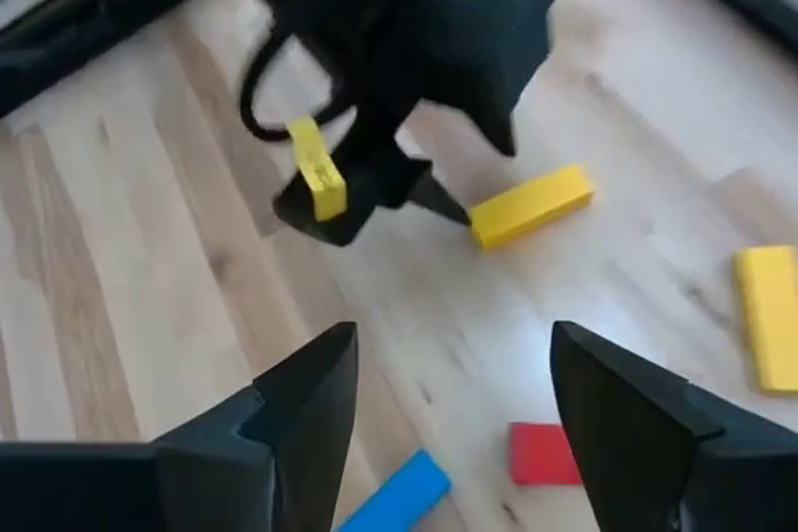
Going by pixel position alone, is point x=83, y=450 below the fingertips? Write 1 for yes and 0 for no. 1
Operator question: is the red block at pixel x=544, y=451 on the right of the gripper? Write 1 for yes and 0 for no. 1
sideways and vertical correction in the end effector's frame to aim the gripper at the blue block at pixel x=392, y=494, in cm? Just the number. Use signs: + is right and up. (-1.8, -15.7)
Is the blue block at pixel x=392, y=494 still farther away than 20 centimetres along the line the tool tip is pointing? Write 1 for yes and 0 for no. 0
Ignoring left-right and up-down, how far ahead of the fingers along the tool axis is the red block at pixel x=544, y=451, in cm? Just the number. 10.8
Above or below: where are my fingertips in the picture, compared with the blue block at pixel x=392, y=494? above
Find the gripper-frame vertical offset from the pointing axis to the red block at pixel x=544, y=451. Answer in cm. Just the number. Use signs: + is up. -12.7
